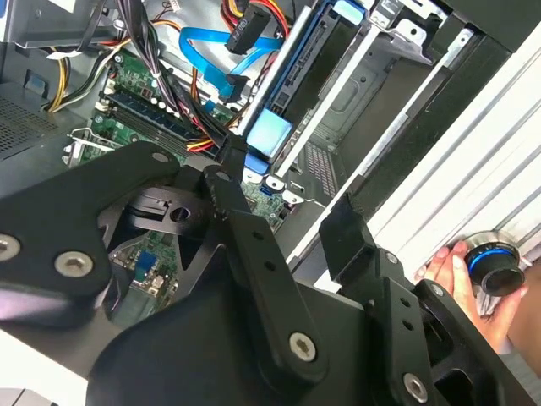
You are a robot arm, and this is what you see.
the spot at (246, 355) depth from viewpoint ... 6.4 cm
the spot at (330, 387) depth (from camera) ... 6.4 cm
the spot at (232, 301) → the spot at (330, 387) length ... 2.6 cm
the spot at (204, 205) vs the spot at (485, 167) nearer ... The spot at (204, 205)
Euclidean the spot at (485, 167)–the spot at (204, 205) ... 38.3 cm
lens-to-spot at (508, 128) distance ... 35.5 cm
